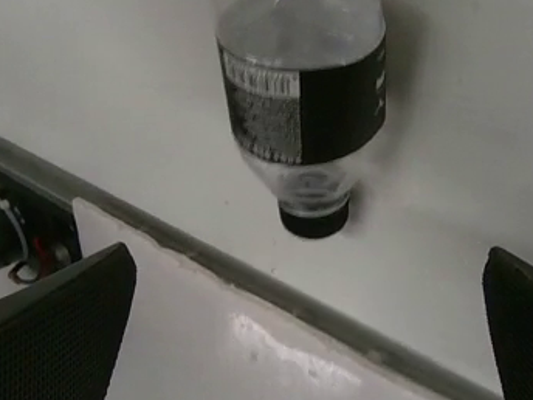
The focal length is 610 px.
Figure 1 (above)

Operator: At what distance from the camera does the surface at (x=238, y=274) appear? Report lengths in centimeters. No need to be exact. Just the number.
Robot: 38
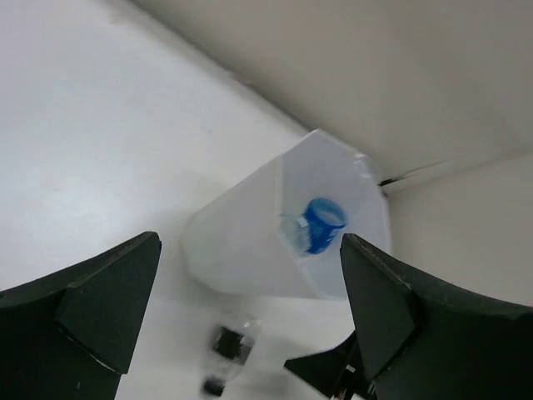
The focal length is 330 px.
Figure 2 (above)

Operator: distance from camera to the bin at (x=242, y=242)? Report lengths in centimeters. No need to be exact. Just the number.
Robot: 39
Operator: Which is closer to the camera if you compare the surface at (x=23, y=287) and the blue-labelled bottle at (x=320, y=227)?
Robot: surface at (x=23, y=287)
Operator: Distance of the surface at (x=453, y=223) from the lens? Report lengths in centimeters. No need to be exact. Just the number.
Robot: 89
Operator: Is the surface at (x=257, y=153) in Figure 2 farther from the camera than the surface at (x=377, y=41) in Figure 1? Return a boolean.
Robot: True
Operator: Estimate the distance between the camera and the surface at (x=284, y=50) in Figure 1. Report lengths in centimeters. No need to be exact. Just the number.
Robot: 19
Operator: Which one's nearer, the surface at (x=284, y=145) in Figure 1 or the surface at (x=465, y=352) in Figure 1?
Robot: surface at (x=284, y=145) in Figure 1
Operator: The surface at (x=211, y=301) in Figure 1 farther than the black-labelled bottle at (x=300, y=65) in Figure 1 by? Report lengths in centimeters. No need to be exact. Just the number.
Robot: 21
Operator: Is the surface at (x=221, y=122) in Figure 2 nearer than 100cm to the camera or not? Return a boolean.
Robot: True
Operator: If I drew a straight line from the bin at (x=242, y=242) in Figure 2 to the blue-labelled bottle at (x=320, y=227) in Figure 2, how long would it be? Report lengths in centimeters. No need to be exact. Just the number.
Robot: 14
